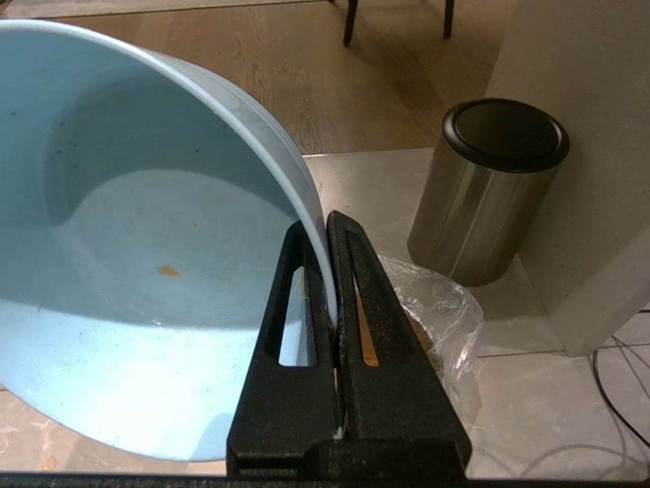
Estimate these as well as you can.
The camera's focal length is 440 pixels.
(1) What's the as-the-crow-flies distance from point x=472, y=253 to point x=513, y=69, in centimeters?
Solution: 40.6 centimeters
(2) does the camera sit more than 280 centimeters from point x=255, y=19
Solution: no
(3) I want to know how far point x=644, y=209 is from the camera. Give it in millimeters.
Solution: 650 millimeters
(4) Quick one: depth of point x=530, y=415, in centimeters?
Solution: 75.9 centimeters
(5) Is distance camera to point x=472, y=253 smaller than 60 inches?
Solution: yes
